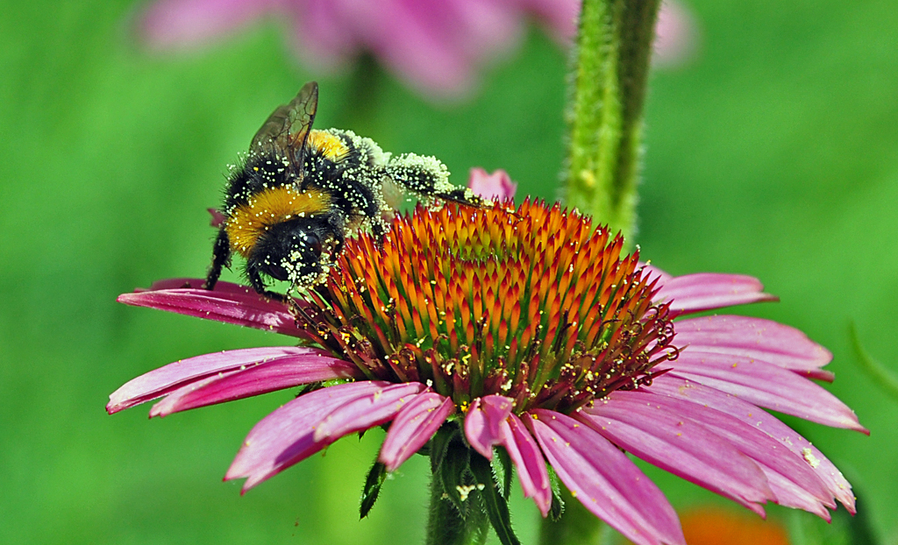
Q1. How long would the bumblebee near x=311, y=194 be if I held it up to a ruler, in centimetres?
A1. 2.3 centimetres.

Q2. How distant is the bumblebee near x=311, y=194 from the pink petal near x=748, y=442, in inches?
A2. 1.9 inches.

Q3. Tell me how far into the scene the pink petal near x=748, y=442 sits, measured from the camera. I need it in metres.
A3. 0.128 metres.

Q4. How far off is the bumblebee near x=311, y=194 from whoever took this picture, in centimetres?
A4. 14.8 centimetres.

